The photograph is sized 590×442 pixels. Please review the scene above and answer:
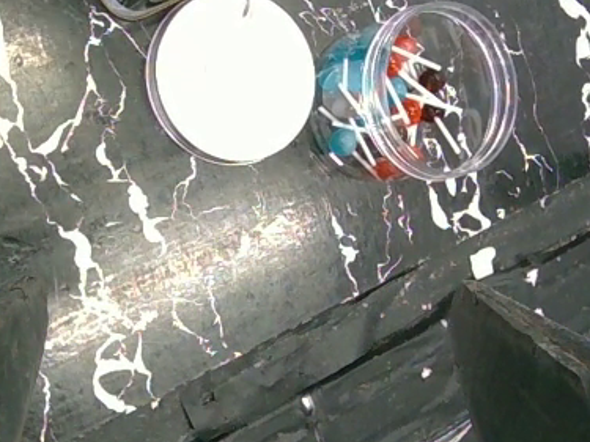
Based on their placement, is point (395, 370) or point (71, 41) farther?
point (395, 370)

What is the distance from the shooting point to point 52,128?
293 mm

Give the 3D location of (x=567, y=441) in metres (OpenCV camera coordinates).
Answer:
(0.038, 0.031, 0.098)

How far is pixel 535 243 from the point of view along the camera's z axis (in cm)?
44.0

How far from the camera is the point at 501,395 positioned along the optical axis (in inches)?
4.87

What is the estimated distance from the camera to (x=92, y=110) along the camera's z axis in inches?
11.83

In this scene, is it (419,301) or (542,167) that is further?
(542,167)

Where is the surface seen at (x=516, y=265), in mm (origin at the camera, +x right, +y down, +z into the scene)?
(139, 28, 435)

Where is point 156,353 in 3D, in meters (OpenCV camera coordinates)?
(-0.066, 0.062, 0.319)

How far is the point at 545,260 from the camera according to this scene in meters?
0.442

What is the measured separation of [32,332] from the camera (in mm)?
138

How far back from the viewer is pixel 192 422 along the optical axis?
335 millimetres

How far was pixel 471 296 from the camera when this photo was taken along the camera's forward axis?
14.2 centimetres

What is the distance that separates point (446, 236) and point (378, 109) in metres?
0.118

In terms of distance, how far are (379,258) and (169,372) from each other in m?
0.130

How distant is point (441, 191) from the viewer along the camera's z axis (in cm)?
39.5

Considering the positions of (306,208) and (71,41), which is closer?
(71,41)

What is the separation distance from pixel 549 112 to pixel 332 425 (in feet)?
0.772

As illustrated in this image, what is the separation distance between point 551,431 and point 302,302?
254 mm

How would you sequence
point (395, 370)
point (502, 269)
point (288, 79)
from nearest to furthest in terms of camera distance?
1. point (288, 79)
2. point (395, 370)
3. point (502, 269)

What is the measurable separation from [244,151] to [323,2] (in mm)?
95

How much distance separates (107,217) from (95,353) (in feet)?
0.202

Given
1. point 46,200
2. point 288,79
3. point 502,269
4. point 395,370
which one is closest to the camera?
point 46,200
